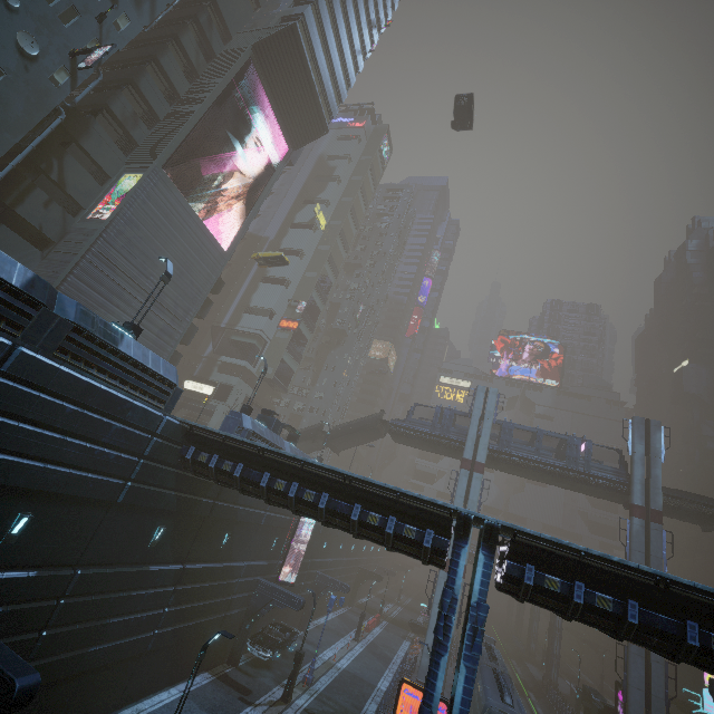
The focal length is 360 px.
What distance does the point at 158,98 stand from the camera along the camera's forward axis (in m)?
26.7

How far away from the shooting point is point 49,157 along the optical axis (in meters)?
21.3

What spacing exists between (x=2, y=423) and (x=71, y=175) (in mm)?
19915

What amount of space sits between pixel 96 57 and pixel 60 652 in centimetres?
3011

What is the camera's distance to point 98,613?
1386 cm

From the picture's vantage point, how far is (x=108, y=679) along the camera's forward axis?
1510 centimetres

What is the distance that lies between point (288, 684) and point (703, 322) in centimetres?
9951

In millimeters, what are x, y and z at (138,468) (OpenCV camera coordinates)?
(-8792, 4475, 14391)

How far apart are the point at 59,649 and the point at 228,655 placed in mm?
14218

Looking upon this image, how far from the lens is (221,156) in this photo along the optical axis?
46969mm

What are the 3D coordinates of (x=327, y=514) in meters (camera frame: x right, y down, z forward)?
(-1.12, 6.00, 13.57)

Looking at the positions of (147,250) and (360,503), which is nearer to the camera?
(360,503)

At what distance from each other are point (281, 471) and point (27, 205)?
2190 cm

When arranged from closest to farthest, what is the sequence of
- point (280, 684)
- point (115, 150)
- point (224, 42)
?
point (280, 684) < point (115, 150) < point (224, 42)

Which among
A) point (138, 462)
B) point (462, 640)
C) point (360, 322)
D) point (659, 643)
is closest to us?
point (659, 643)

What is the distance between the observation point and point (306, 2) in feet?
106

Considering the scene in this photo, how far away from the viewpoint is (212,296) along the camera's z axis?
58.2 metres

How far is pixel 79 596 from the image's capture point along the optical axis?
13211 millimetres

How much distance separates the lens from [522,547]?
11219 millimetres

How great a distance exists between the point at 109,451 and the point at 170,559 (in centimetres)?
740

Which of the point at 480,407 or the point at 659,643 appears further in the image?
the point at 480,407

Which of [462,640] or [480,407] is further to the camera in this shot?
[480,407]

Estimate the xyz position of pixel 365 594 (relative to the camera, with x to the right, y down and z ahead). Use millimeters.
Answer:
(1370, 38806, 58438)
